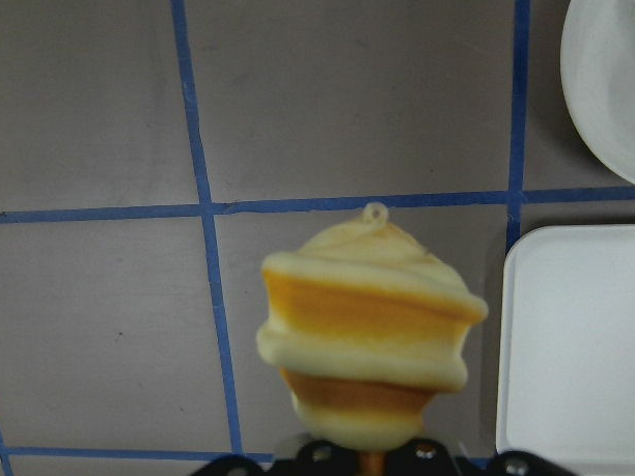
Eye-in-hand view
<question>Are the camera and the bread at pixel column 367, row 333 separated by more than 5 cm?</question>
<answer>yes</answer>
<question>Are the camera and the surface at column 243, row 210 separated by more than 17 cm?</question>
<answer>yes</answer>
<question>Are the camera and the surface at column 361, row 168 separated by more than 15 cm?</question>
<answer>yes</answer>
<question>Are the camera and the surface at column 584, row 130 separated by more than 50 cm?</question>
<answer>no</answer>
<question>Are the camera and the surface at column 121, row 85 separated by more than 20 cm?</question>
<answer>yes</answer>
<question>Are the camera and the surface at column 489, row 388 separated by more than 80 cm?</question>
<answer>no</answer>
